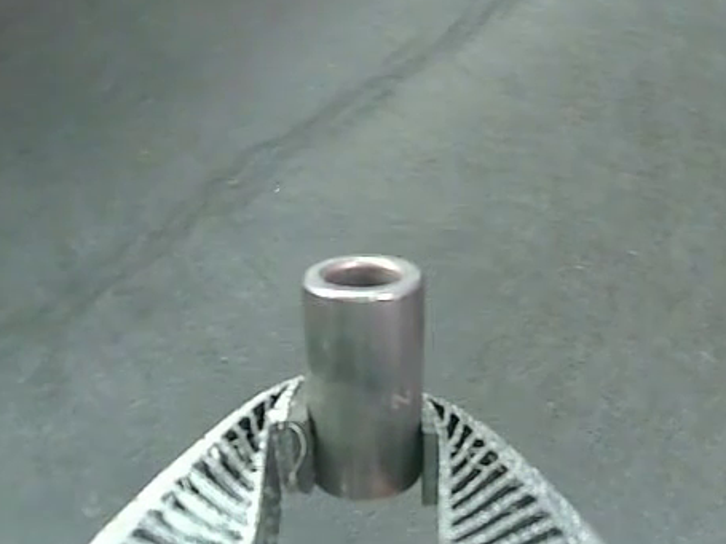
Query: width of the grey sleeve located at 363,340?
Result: 2 cm
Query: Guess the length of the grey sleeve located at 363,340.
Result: 4 cm
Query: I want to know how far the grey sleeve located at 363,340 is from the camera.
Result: 11 cm
